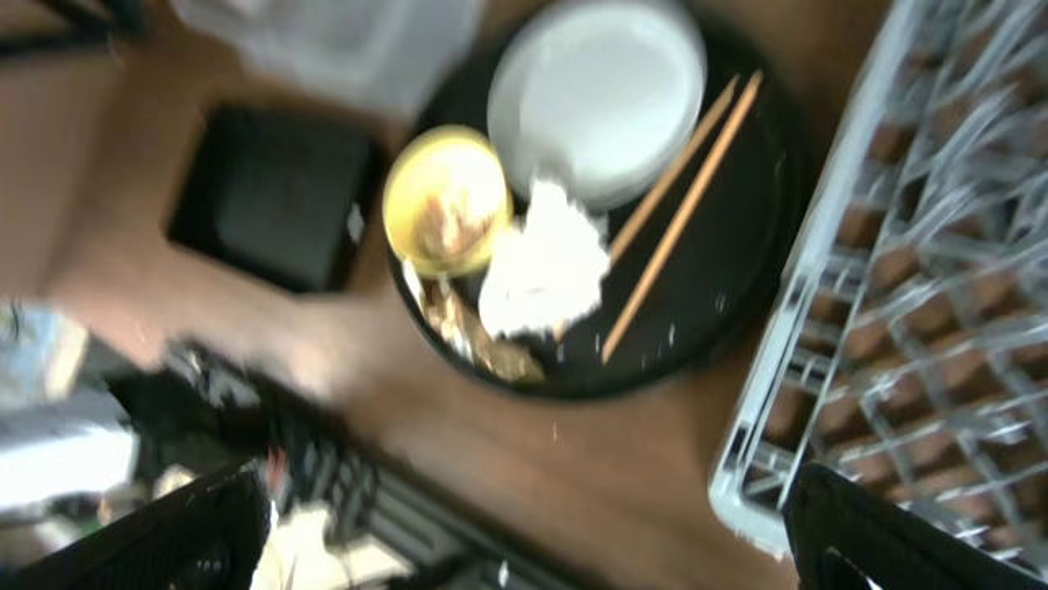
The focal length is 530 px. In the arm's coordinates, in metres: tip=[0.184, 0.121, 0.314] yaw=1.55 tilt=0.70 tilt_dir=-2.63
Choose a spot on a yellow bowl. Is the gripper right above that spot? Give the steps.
Yellow bowl: pixel (449, 158)
Spot straight below the gripper: (696, 408)
Offset right in the image ~ -0.203 m
Offset up in the image ~ 0.221 m
Image right, in the arm's axes = (cos(yaw), sin(yaw)) = (cos(1.55), sin(1.55)) = (0.021, 1.000)
Image up, in the arm's axes = (-sin(yaw), cos(yaw)) = (-1.000, 0.021)
Move = offset right * image right + offset up * image up = -0.203 * (0.021, 1.000) + 0.221 * (-1.000, 0.021) = (-0.225, -0.198) m
New position = tip + move = (0.184, 0.121) + (-0.225, -0.198) = (-0.041, -0.077) m
Length of the move = sqrt((-0.225)**2 + (-0.198)**2) = 0.300 m
Lined up (within 0.02 m)? 0.300 >= 0.02, so no
